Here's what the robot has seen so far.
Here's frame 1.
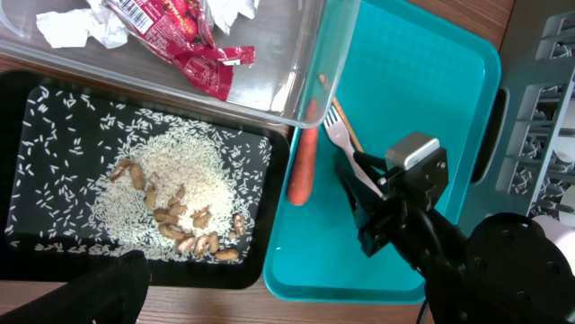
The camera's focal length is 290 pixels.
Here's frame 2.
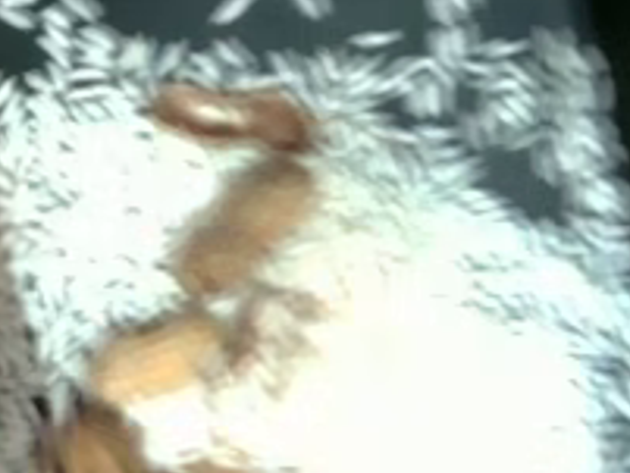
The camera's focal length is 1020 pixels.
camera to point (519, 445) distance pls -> approximately 8.0 in
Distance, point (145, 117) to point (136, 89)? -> approximately 0.2 in
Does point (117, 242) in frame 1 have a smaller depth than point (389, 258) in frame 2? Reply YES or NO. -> NO
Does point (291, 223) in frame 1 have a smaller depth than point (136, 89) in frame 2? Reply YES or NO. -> NO
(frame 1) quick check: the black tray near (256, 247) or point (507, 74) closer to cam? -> the black tray near (256, 247)
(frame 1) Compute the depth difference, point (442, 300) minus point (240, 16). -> approximately -9.2 in
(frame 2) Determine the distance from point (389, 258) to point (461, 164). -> approximately 0.9 in
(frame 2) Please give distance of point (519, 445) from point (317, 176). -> approximately 2.6 in
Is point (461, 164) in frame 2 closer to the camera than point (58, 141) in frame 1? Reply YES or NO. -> YES
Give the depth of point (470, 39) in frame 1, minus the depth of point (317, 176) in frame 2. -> 9.3 in
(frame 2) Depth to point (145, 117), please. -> approximately 6.8 in
